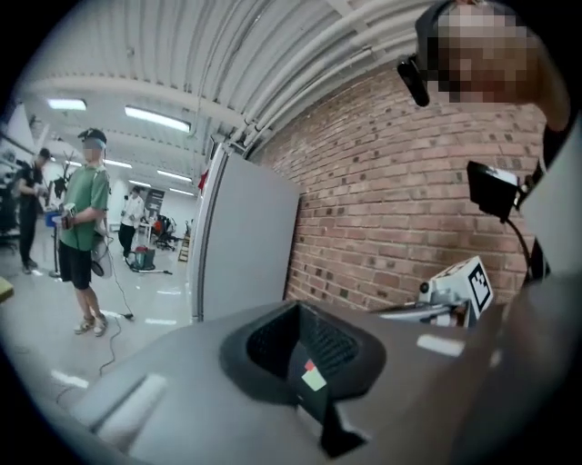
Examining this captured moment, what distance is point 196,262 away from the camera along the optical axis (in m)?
0.533

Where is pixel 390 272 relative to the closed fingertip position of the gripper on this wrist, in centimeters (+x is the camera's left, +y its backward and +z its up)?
(-37.3, -36.0, -11.0)

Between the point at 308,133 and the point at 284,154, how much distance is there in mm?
354

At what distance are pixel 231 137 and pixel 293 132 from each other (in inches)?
54.86

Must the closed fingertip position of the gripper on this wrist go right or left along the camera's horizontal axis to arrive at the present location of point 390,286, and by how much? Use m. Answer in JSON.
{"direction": "right", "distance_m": 0.371}

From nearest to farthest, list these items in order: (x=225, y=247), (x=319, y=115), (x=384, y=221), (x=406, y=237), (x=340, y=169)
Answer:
(x=406, y=237) < (x=384, y=221) < (x=225, y=247) < (x=340, y=169) < (x=319, y=115)

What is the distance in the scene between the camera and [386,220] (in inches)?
20.23

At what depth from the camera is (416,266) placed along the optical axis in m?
0.396

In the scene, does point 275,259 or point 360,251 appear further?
point 275,259

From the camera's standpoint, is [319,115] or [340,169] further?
[319,115]

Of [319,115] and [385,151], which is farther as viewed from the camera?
[319,115]

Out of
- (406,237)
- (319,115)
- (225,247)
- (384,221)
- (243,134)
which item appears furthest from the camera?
(243,134)

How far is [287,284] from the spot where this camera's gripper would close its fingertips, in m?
0.887

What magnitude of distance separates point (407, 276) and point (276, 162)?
58.46 inches

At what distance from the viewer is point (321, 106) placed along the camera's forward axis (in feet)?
3.197

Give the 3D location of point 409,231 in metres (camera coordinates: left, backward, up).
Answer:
(-0.441, -0.437, 0.003)

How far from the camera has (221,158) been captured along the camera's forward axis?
56.3cm

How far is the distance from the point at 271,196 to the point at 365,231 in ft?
1.726

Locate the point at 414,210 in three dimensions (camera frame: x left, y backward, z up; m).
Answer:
(-0.464, -0.431, 0.084)

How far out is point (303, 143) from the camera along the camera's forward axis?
3.539 ft

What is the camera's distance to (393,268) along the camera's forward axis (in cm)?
46.5

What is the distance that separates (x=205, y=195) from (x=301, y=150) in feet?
2.917

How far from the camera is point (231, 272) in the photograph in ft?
2.120

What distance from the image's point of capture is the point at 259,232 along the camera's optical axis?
0.735 m

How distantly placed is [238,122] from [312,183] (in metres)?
1.759

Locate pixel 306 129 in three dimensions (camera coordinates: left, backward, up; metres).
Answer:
(-0.114, -1.078, 0.934)

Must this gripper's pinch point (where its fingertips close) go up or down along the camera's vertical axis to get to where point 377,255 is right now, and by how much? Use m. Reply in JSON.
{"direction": "down", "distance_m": 0.047}
